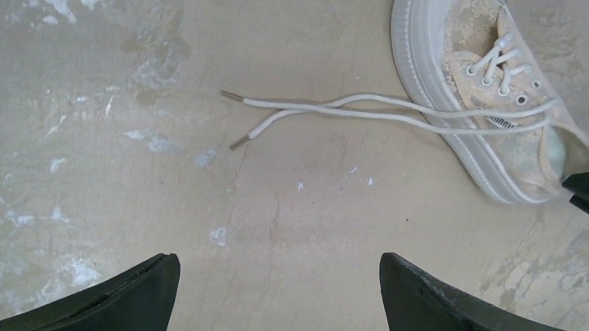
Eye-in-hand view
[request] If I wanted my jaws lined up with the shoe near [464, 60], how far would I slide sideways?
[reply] 14.3 cm right, approximately.
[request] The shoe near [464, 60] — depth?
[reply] It's roughly 28.6 cm from the lens.
